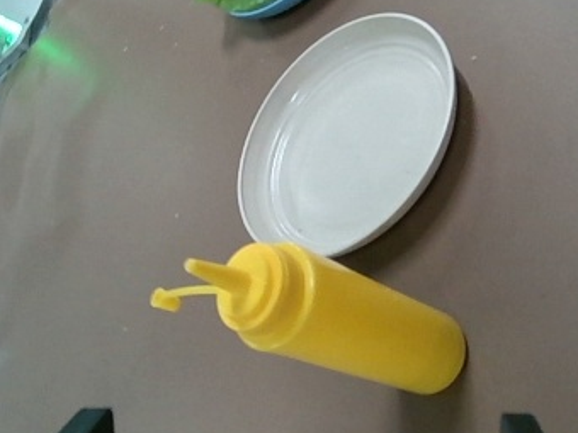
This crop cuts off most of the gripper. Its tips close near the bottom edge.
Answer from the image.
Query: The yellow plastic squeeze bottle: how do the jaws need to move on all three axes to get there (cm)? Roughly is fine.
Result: 1 to the left / 0 up / 10 forward
